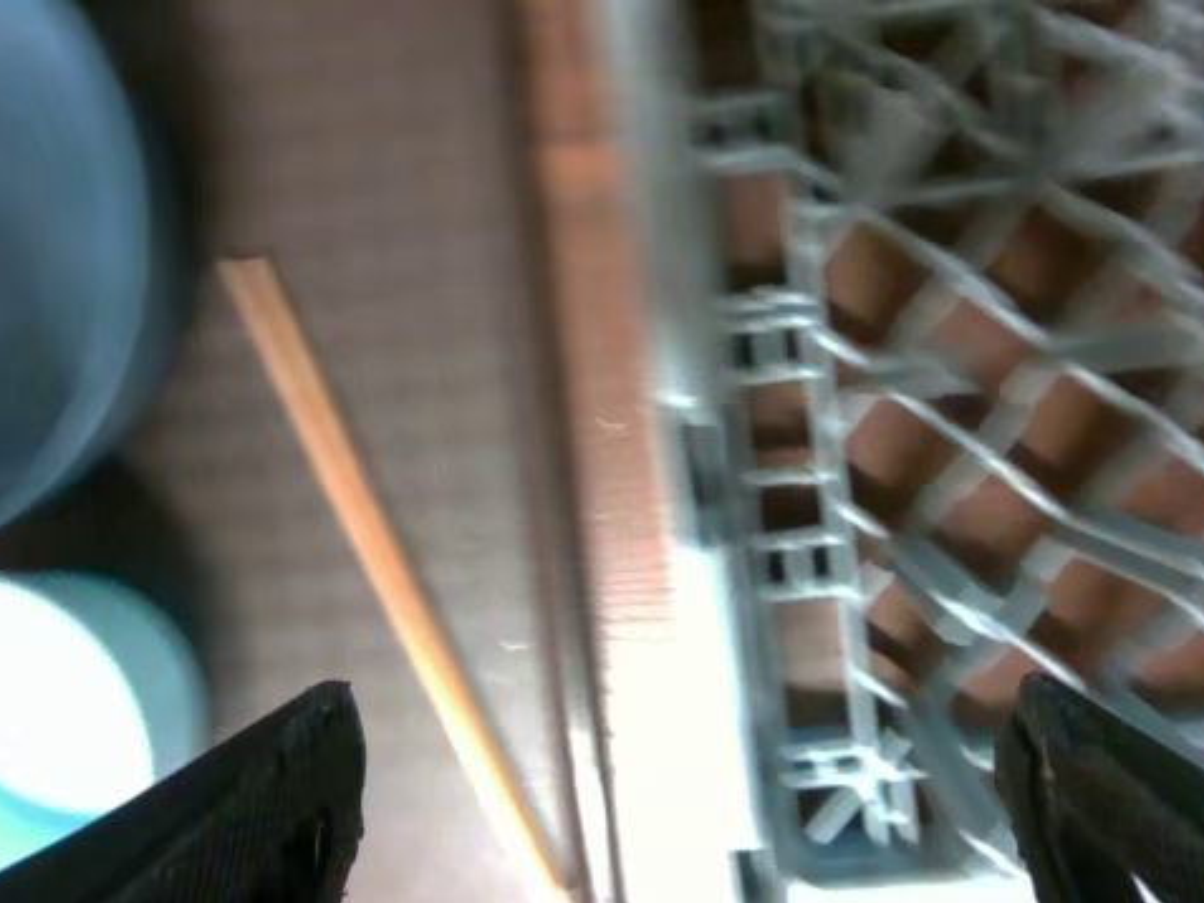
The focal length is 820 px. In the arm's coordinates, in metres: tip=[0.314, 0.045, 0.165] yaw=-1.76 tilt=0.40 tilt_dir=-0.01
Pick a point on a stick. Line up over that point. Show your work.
Stick: pixel (248, 276)
Where the gripper would land: (696, 609)
Offset right in the picture ≈ -0.156 m
Offset up in the picture ≈ 0.086 m
Picture right, in the arm's axes = (cos(yaw), sin(yaw)) = (cos(-1.76), sin(-1.76)) = (-0.188, -0.982)
Picture up, in the arm's axes = (-sin(yaw), cos(yaw)) = (0.982, -0.188)
Move = offset right × picture right + offset up × picture up = -0.156 × (-0.188, -0.982) + 0.086 × (0.982, -0.188) = (0.114, 0.137) m
Target = tip + move = (0.314, 0.045) + (0.114, 0.137) = (0.428, 0.182) m
Distance to move = √(0.114² + 0.137²) = 0.178 m
Lined up already (within 0.02 m)? 0.178 ≥ 0.02, so no
